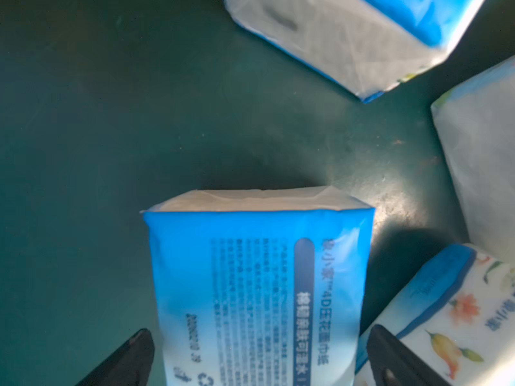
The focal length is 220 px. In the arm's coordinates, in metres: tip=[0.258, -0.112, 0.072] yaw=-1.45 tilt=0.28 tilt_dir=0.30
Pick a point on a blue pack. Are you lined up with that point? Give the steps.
Blue pack: at (259, 284)
Going straight down, the gripper lands at: (259, 325)
Error right in the image ≈ 0.000 m
Error up in the image ≈ 0.024 m
Image right, in the arm's axes = (cos(yaw), sin(yaw)) = (cos(-1.45), sin(-1.45)) = (0.121, -0.993)
Image up, in the arm's axes = (-sin(yaw), cos(yaw)) = (0.993, 0.121)
Move = error right × image right + error up × image up = 0.000 × (0.121, -0.993) + 0.024 × (0.993, 0.121) = (0.024, 0.003) m
Target = tip + move = (0.258, -0.112) + (0.024, 0.003) = (0.282, -0.109) m
Distance to move = √(0.024² + 0.003²) = 0.024 m
Lined up (within 0.02 m)? 0.024 ≥ 0.02, so no
